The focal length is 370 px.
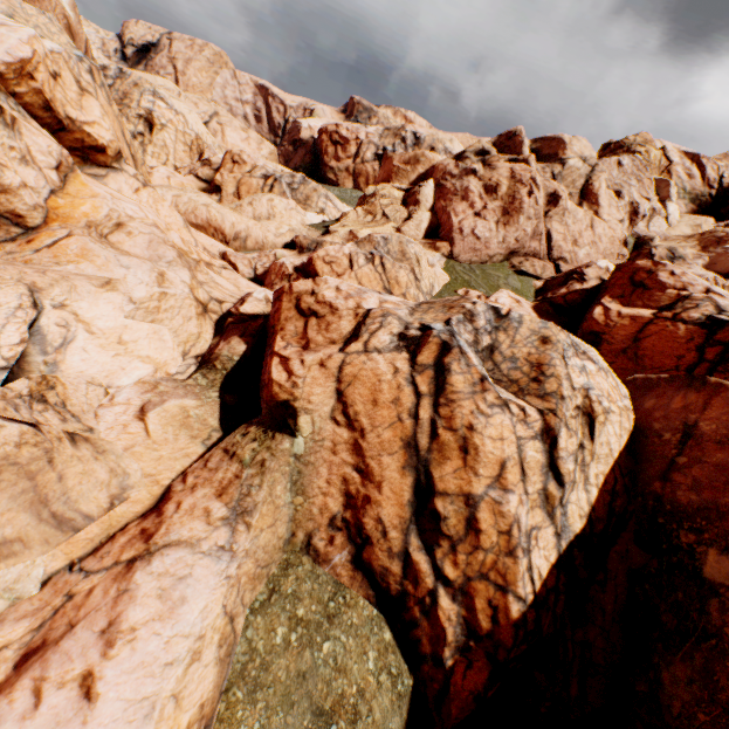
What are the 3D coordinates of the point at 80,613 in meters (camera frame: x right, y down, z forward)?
(-5.25, 4.60, 7.00)

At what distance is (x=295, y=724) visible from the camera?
734cm

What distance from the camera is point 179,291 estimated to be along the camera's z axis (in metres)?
12.9

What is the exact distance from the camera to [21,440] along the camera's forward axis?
769 centimetres

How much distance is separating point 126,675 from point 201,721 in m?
1.61

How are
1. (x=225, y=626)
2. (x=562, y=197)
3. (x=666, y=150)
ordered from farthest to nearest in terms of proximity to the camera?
(x=666, y=150), (x=562, y=197), (x=225, y=626)

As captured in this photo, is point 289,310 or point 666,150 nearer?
point 289,310

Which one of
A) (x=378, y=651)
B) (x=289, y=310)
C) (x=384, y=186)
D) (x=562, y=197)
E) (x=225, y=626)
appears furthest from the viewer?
(x=384, y=186)

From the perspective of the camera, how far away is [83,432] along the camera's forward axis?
9.25 m

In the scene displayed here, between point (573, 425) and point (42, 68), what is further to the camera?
point (42, 68)

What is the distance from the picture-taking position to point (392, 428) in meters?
9.73

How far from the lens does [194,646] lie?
6901 millimetres

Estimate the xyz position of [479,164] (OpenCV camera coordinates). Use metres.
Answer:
(7.49, -13.07, 24.23)

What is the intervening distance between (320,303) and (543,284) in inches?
589

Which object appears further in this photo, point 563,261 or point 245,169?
point 245,169

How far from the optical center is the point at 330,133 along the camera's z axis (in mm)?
75608

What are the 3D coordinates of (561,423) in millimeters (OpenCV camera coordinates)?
(5122, 1514, 9743)

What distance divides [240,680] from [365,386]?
6.71 metres

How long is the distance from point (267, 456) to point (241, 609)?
326cm

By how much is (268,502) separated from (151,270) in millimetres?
8727

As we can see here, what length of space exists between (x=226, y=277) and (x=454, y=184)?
599 inches

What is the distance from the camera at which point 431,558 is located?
891 centimetres

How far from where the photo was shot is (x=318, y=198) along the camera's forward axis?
129ft
